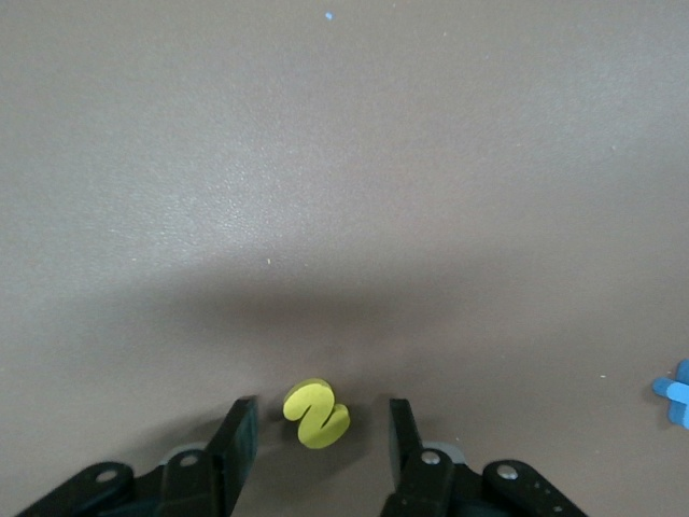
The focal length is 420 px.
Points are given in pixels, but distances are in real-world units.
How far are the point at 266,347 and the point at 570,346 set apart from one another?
130 millimetres

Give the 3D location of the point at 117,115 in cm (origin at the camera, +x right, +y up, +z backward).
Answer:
(-8.1, 5.2, -14.5)

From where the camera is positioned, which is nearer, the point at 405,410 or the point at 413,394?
the point at 405,410

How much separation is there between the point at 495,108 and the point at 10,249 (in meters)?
0.188

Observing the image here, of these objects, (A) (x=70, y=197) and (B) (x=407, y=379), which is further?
(B) (x=407, y=379)

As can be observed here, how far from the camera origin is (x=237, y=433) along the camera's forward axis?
13.5cm

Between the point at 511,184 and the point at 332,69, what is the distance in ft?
0.283

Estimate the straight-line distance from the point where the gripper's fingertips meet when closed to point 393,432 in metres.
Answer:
0.036

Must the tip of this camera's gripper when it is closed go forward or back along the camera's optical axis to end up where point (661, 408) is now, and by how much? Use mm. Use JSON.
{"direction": "forward", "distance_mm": 26}

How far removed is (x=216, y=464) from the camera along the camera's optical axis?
119mm

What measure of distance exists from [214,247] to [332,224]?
0.044m

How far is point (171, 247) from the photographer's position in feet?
0.490

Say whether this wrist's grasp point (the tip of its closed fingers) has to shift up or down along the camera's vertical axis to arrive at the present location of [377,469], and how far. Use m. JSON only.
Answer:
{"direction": "down", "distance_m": 0.020}

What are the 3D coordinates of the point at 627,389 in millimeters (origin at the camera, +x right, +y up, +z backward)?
(126, -57, -187)

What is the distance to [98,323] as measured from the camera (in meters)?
0.145

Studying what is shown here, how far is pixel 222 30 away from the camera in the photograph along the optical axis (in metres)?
0.151

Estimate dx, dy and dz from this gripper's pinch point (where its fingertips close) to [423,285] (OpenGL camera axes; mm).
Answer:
(41, 53, -3)

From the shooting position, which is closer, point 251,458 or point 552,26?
point 251,458

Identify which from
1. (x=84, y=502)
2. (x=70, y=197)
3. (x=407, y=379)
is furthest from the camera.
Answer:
(x=407, y=379)

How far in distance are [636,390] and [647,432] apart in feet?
0.067

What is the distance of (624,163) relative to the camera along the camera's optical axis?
184 mm

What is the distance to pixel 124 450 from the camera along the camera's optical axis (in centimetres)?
14.8

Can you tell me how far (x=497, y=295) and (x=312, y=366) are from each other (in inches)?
3.21

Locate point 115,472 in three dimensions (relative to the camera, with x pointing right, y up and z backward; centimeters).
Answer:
(-6.0, -5.4, -10.6)

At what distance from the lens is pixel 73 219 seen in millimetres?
143

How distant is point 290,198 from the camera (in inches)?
6.17

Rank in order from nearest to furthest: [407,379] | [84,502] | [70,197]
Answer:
[84,502] → [70,197] → [407,379]
